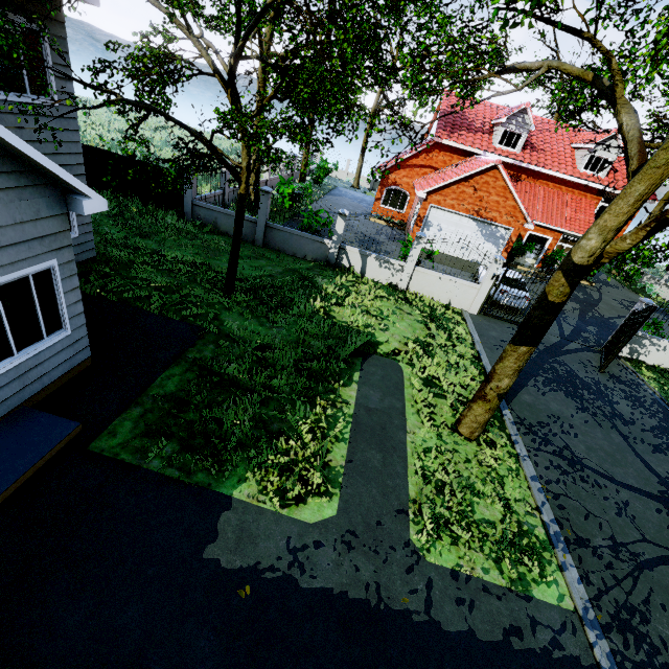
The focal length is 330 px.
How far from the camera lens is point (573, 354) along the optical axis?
13602mm

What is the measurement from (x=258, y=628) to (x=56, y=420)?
432 cm

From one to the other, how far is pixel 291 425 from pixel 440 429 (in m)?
3.51

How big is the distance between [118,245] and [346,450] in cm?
1027

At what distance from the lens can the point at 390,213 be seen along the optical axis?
2620 centimetres

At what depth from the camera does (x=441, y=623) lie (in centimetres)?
455

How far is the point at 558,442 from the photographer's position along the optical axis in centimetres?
862

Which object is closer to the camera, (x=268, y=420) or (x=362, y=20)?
(x=268, y=420)

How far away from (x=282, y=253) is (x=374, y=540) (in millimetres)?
12042

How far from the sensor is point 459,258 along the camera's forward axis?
69.2 feet

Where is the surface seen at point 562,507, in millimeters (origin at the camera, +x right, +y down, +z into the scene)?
(4710, 3568, 6898)

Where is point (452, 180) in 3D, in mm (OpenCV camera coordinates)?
(6630, -8693, 18859)

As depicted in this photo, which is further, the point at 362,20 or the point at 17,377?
the point at 362,20

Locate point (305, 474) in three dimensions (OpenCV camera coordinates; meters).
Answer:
(-0.51, 2.47, 5.91)

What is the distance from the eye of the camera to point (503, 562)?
5535mm

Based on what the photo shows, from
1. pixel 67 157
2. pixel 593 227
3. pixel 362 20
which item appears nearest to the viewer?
pixel 593 227

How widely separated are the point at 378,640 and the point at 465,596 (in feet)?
5.05

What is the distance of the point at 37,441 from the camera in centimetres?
496

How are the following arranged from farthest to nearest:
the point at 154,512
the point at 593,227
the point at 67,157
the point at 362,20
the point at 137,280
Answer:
1. the point at 362,20
2. the point at 137,280
3. the point at 67,157
4. the point at 593,227
5. the point at 154,512

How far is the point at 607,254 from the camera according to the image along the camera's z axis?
558 cm

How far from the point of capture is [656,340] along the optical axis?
1420 centimetres

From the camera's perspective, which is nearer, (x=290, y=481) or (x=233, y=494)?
(x=233, y=494)

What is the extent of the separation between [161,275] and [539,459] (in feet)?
37.6
